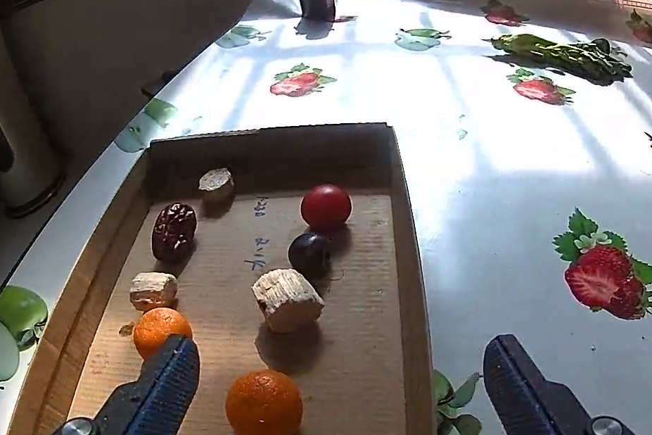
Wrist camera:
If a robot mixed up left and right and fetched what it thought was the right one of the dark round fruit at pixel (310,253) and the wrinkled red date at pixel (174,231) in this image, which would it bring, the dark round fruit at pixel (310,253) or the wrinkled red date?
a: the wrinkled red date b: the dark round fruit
a
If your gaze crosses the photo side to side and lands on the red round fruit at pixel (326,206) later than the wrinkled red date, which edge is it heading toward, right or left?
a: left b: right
b
